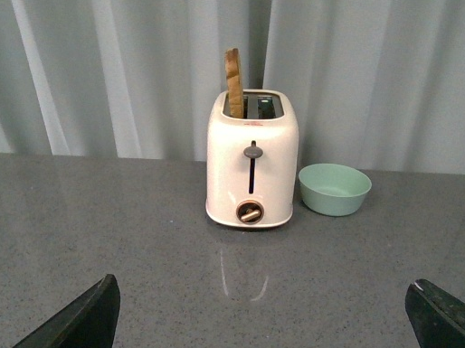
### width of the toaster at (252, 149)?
My estimate is 12.2 centimetres.

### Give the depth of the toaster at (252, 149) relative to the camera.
That's 45.9 centimetres.

